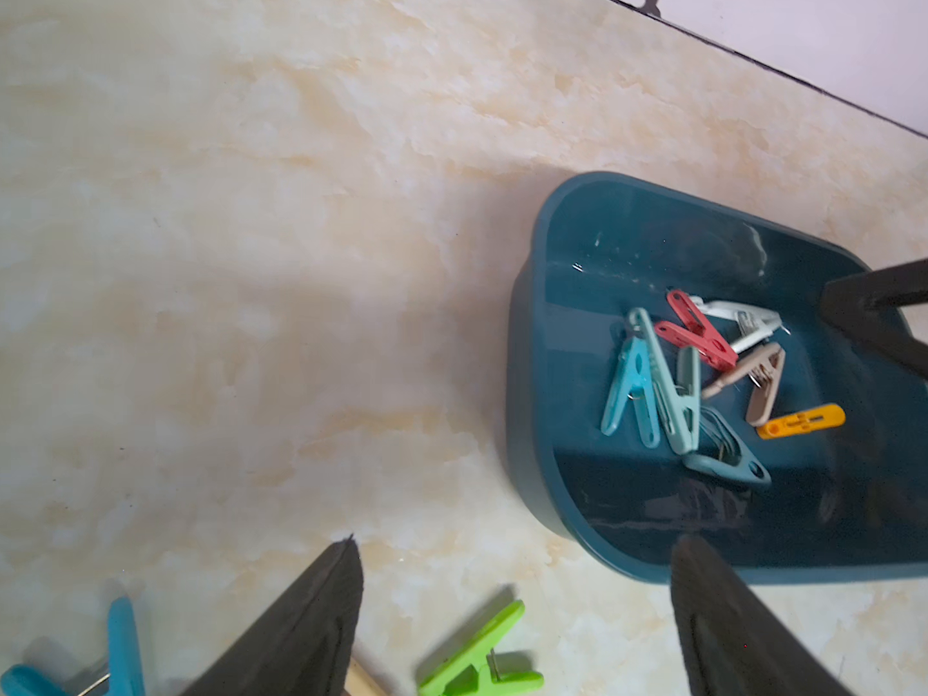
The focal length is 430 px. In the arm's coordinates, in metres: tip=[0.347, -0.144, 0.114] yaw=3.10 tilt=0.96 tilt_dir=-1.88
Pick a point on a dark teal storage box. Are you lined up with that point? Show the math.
Dark teal storage box: at (860, 513)
Where the gripper would land if lowered straight down: (422, 556)
Offset right in the image ≈ 0.251 m
Offset up in the image ≈ 0.018 m
Image right, in the arm's axes = (cos(yaw), sin(yaw)) = (cos(3.10), sin(3.10)) = (-0.999, 0.042)
Image up, in the arm's axes = (-sin(yaw), cos(yaw)) = (-0.042, -0.999)
Move = offset right × image right + offset up × image up = 0.251 × (-0.999, 0.042) + 0.018 × (-0.042, -0.999) = (-0.252, -0.007) m
Goal = tip + move = (0.347, -0.144) + (-0.252, -0.007) = (0.095, -0.151) m
Length of the move = √((-0.252)² + (-0.007)²) = 0.252 m
Lined up (within 0.02 m)? 0.252 ≥ 0.02, so no
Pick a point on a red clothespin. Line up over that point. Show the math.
Red clothespin: at (696, 333)
Where the gripper would land if lowered straight down: (422, 556)
Offset right in the image ≈ 0.160 m
Offset up in the image ≈ 0.116 m
Image right, in the arm's axes = (cos(yaw), sin(yaw)) = (cos(3.10), sin(3.10)) = (-0.999, 0.042)
Image up, in the arm's axes = (-sin(yaw), cos(yaw)) = (-0.042, -0.999)
Move = offset right × image right + offset up × image up = 0.160 × (-0.999, 0.042) + 0.116 × (-0.042, -0.999) = (-0.165, -0.109) m
Goal = tip + move = (0.347, -0.144) + (-0.165, -0.109) = (0.182, -0.253) m
Length of the move = √((-0.165)² + (-0.109)²) = 0.198 m
Lined up before the move (within 0.02 m)? 0.198 ≥ 0.02, so no
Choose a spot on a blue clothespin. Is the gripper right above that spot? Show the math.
Blue clothespin: at (31, 690)
Where the gripper would land if lowered straight down: (422, 556)
Offset right in the image ≈ -0.112 m
Offset up in the image ≈ -0.031 m
Image right, in the arm's axes = (cos(yaw), sin(yaw)) = (cos(3.10), sin(3.10)) = (-0.999, 0.042)
Image up, in the arm's axes = (-sin(yaw), cos(yaw)) = (-0.042, -0.999)
Move = offset right × image right + offset up × image up = -0.112 × (-0.999, 0.042) + (-0.031) × (-0.042, -0.999) = (0.113, 0.026) m
Goal = tip + move = (0.347, -0.144) + (0.113, 0.026) = (0.460, -0.118) m
Length of the move = √(0.113² + 0.026²) = 0.116 m
Lined up (within 0.02 m)? 0.116 ≥ 0.02, so no
